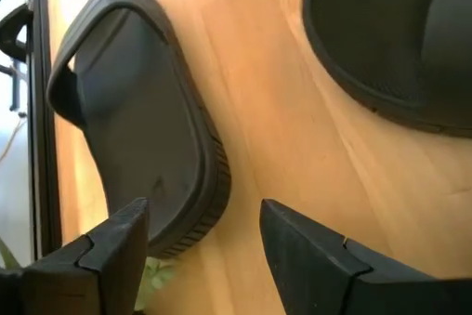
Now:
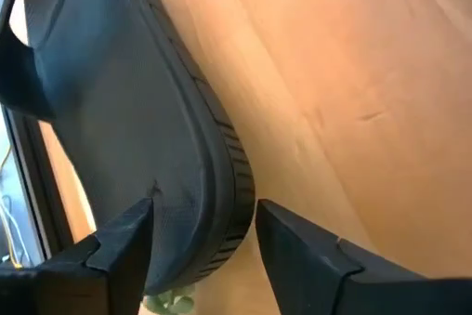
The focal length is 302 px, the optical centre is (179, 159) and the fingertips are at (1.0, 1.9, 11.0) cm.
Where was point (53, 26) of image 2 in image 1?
[97, 60]
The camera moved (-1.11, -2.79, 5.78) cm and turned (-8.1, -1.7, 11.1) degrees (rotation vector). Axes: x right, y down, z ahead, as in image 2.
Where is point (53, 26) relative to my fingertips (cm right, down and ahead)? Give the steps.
Match in image 1: (97, 60)
Lens distortion: too large to triangulate
Depth by eye ≈ 20.1 cm
Right of the camera = (x - centre x) * depth / focal length = (53 - 179) * 20.1 / 302 = -8.4 cm
Down from the camera = (y - centre y) * depth / focal length = (26 - 159) * 20.1 / 302 = -8.9 cm
Offset = (right, down, depth) - fingertips = (-8.4, -8.9, 20.1) - (1.0, 1.9, 11.0) = (-9.4, -10.8, 9.1) cm
Between the fingers? no
